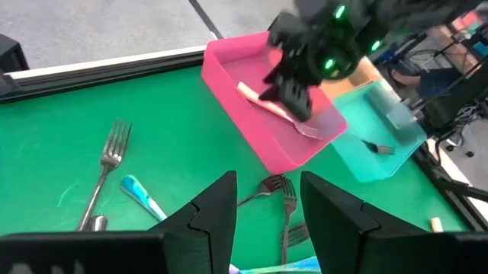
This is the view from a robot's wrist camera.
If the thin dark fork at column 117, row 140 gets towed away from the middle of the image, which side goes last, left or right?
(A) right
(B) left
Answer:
A
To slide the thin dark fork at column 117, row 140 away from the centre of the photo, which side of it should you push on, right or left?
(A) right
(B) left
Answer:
A
